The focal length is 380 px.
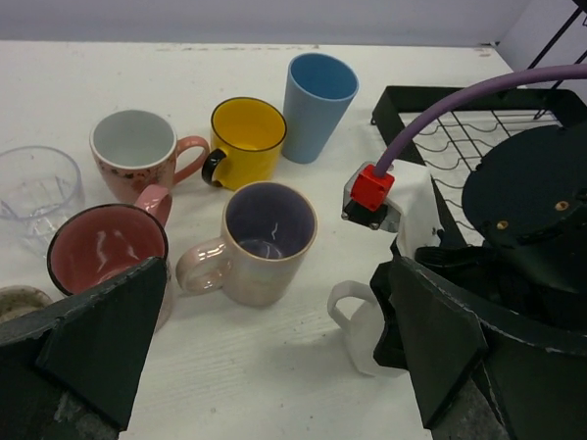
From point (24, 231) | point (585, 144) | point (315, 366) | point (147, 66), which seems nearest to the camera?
point (585, 144)

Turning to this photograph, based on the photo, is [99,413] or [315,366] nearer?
[99,413]

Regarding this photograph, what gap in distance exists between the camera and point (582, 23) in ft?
2.398

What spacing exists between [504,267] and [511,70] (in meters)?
0.788

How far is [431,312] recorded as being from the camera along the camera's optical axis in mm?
101

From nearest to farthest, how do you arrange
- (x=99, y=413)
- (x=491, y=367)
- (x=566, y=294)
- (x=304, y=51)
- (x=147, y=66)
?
(x=491, y=367)
(x=99, y=413)
(x=566, y=294)
(x=147, y=66)
(x=304, y=51)

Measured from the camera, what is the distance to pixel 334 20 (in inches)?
28.28

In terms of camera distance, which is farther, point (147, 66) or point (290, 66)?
point (147, 66)

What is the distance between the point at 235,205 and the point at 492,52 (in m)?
0.787

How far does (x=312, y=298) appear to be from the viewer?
43.6 centimetres

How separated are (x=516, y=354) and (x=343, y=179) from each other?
1.605 feet

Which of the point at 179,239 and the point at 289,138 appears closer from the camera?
the point at 179,239

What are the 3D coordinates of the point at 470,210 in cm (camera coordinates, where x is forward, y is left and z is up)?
(17.1, -8.0, 0.4)

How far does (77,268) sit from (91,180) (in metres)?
0.194

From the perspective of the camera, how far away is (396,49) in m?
0.760

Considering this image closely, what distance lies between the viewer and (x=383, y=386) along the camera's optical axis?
1.314 ft

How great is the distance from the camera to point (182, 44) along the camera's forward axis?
0.624m

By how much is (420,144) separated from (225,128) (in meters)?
0.305

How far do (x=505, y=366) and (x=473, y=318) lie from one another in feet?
0.063

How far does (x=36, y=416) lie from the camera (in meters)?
0.079

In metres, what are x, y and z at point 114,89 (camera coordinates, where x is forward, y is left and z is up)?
(0.538, 0.254, 0.184)

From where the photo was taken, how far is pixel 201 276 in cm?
36.9

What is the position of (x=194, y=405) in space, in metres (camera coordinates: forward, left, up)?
(0.354, 0.092, -0.172)
